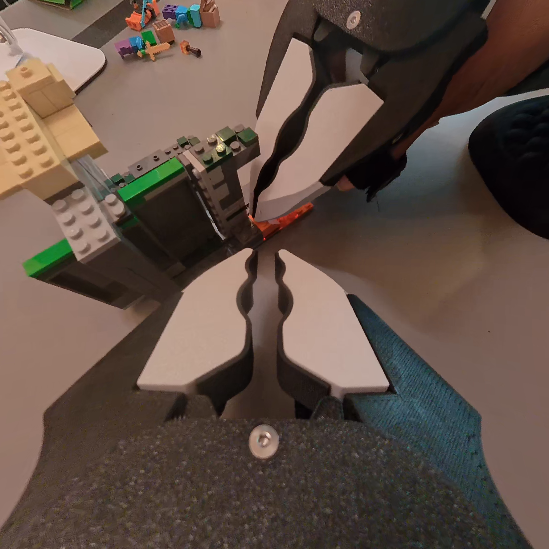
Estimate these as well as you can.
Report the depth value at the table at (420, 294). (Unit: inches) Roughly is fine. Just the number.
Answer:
7
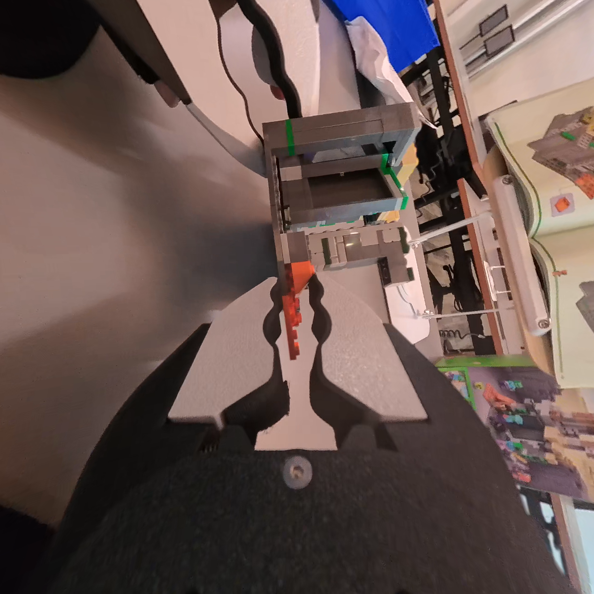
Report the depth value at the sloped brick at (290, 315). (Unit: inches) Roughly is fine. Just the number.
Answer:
5
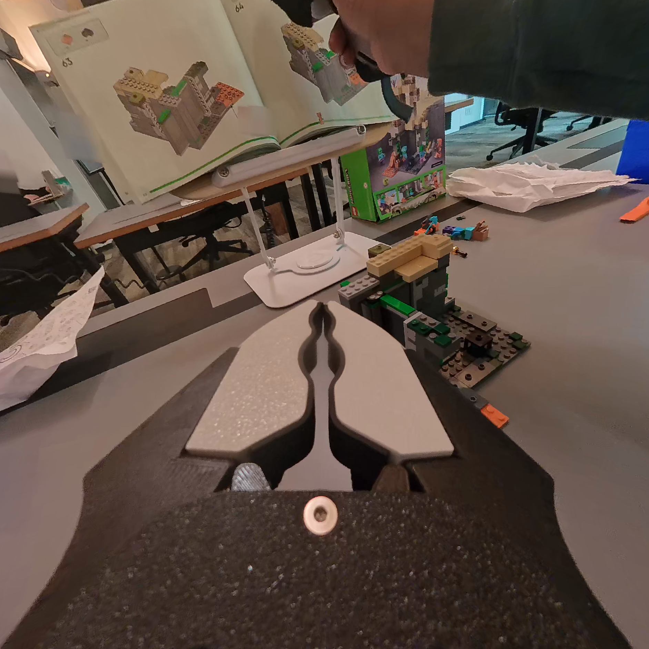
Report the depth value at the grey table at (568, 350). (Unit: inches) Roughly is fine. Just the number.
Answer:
9
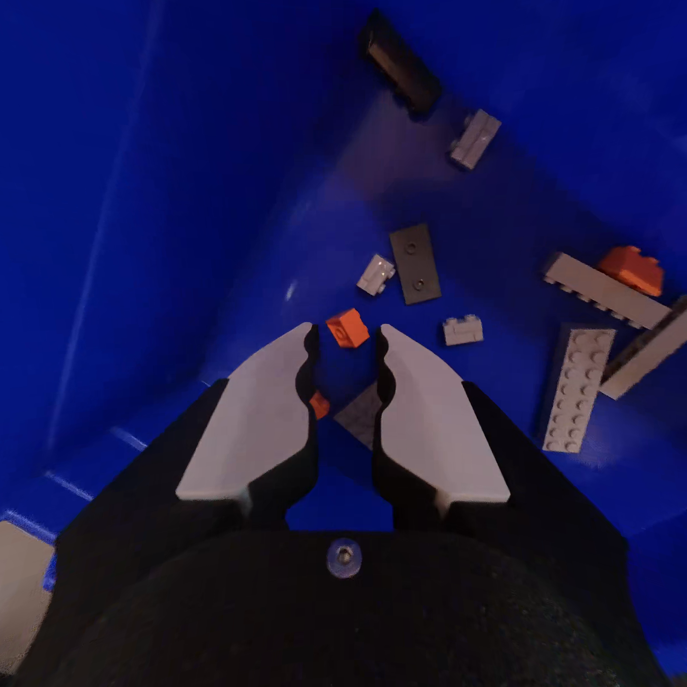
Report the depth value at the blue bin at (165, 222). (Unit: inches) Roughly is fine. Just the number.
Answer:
4
